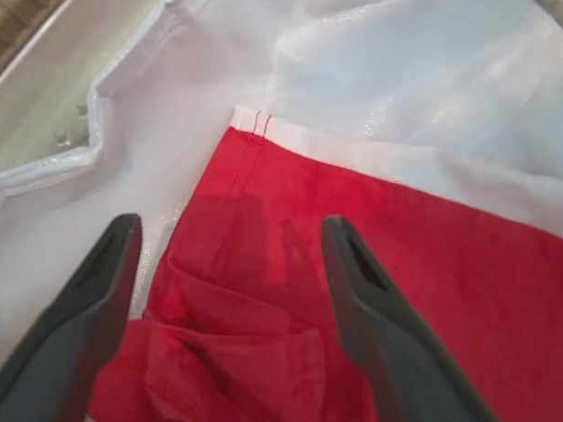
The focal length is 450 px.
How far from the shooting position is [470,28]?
0.665ft

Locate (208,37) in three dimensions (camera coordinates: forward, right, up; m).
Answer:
(0.164, -0.027, 0.065)

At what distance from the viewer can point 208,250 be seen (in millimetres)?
167

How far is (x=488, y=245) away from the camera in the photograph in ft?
0.58

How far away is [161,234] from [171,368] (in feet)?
0.19

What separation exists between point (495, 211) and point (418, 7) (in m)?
0.09

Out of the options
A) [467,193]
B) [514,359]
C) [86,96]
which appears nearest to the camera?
[86,96]

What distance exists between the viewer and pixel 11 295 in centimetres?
13.7

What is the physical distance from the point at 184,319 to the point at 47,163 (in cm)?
7.1

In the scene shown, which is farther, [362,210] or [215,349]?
[362,210]

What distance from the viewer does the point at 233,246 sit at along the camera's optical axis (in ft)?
0.56

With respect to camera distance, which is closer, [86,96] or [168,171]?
[86,96]

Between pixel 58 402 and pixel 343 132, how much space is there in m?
0.17

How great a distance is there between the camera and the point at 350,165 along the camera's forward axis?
0.645 feet

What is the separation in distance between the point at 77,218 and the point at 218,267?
54 millimetres

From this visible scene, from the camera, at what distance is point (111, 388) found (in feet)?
0.48

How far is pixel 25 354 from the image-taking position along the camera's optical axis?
0.07 m

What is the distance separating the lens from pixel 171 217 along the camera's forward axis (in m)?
0.19

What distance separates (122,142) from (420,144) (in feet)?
0.41

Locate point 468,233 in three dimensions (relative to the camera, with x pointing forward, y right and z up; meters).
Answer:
(0.180, 0.070, -0.008)

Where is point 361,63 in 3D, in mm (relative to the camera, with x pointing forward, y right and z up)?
(203, 35, 65)

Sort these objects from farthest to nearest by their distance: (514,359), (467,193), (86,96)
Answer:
(467,193) → (514,359) → (86,96)

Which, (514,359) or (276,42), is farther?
(276,42)
